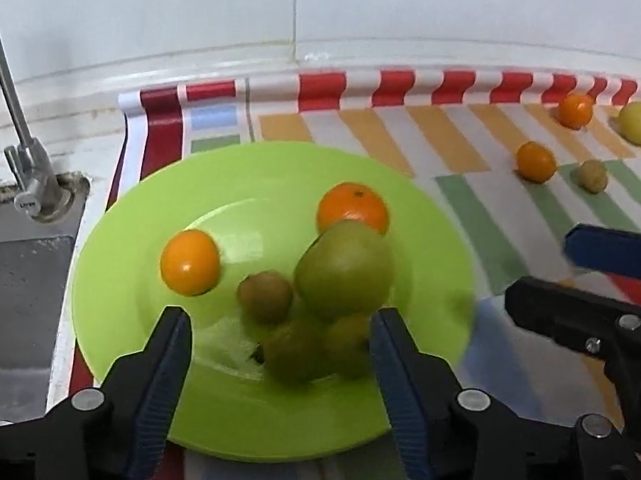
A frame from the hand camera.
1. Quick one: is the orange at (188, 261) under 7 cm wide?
Yes.
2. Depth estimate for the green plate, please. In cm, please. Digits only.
29.0
